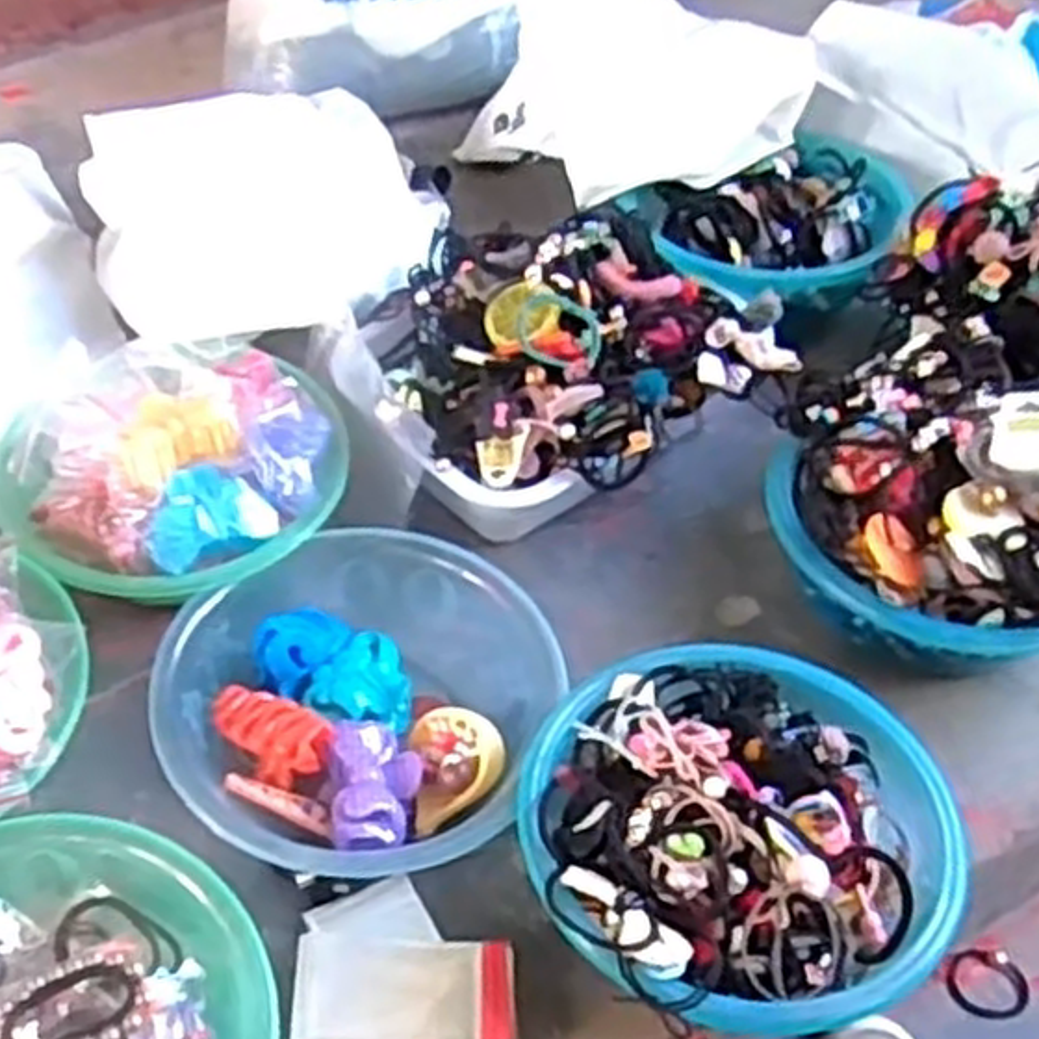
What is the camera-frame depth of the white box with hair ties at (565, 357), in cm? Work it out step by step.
Edge pixels: (454, 513), (776, 296)
Real span parallel to the image plane ≈ 27.7 cm
Span in pixels = √((776 − 454)² + (513 − 296)²) = 388 px
Focal length ≈ 1250 px
Distance = focal length × real span ÷ span in pixels = 1250 × 27.7 ÷ 388 = 89.2 cm
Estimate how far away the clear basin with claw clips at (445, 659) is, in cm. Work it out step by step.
Edge pixels: (149, 690), (571, 690)
Real span parallel to the image plane ≈ 25.6 cm
Span in pixels = 571 − 149 = 422 px
Distance = focal length × real span ÷ span in pixels = 1250 × 25.6 ÷ 422 = 75.8 cm
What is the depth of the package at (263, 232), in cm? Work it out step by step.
Edge pixels: (95, 248), (446, 206)
Real span parallel to the image plane ≈ 28.8 cm
Span in pixels = √((446 − 95)² + (248 − 206)²) = 354 px
Distance = focal length × real span ÷ span in pixels = 1250 × 28.8 ÷ 354 = 101.7 cm
